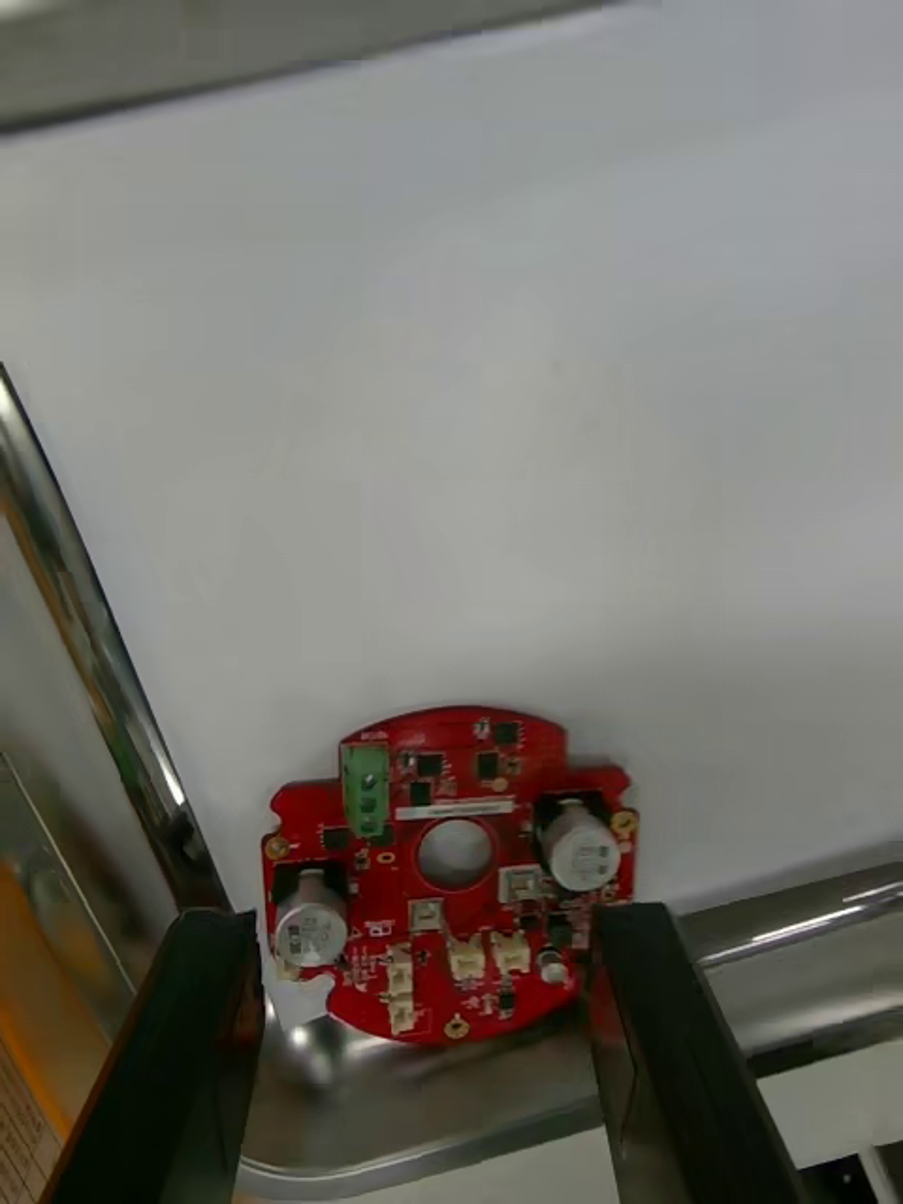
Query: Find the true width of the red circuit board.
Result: About 0.091 m.
